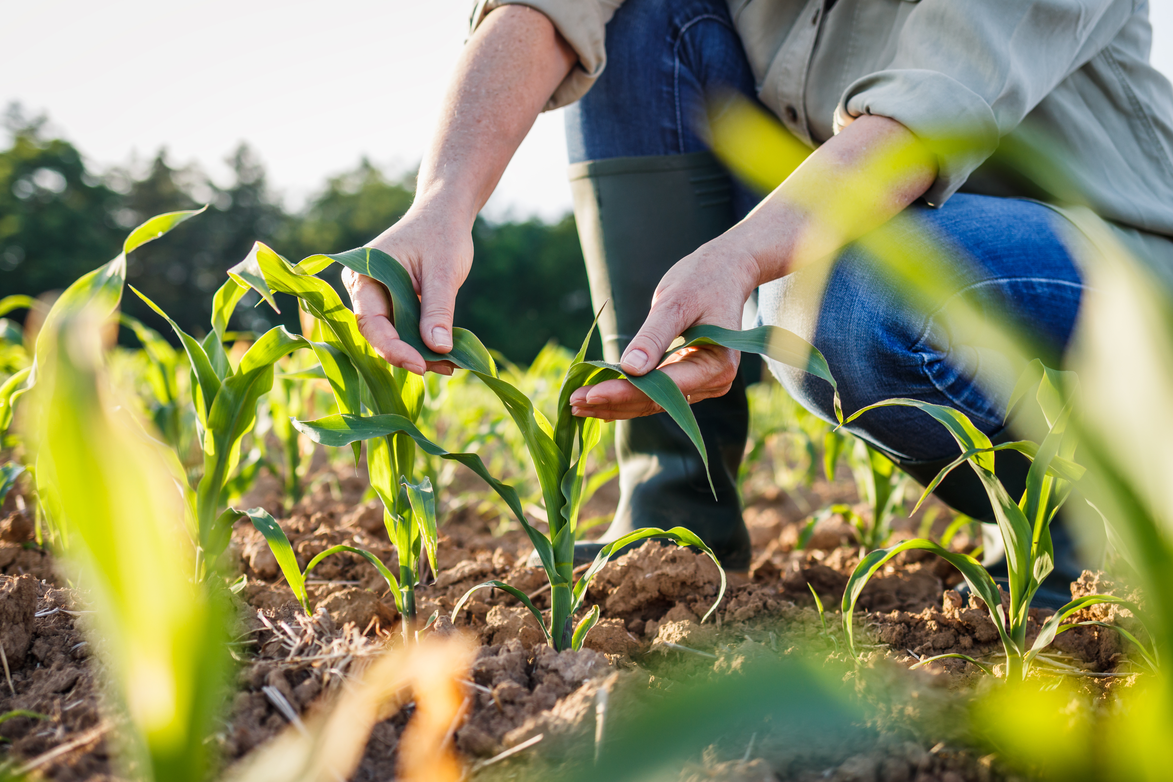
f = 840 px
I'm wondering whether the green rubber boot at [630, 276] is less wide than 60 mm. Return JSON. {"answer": false}
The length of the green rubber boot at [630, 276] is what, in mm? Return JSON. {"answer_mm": 407}
